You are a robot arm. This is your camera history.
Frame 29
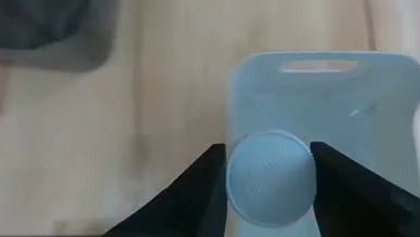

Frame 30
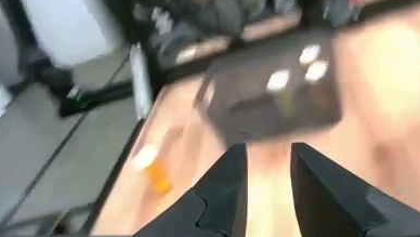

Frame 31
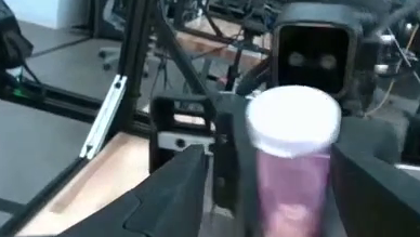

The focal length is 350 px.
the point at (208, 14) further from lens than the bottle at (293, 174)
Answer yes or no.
yes
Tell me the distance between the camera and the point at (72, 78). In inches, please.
121.6
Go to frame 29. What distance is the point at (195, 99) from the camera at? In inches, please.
11.4
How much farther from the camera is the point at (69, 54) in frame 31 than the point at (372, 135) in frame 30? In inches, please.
129.7
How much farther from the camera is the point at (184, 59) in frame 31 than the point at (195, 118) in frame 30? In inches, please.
3.4
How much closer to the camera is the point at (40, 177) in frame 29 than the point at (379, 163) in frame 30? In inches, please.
2.0
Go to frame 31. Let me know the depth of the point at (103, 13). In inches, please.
169.4
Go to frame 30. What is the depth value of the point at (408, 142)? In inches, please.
13.0
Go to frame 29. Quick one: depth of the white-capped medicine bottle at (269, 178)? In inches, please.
3.7
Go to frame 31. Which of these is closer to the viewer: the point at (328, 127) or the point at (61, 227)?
point at (328, 127)
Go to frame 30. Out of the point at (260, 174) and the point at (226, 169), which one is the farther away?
point at (260, 174)
